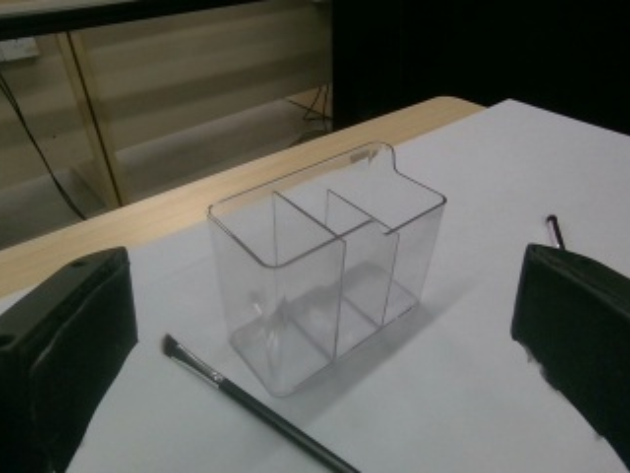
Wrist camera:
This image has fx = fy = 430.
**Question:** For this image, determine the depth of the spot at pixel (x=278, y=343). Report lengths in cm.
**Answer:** About 21.3 centimeters.

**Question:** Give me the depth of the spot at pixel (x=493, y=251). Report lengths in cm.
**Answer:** About 35.3 centimeters.

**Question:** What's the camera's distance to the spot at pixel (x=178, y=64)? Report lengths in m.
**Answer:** About 1.376 meters.

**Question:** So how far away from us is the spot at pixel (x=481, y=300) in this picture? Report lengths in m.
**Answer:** About 0.310 meters.

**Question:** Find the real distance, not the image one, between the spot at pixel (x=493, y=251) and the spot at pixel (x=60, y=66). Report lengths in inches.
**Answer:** About 49.8 inches.

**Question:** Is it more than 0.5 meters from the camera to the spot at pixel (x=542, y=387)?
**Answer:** Nope.

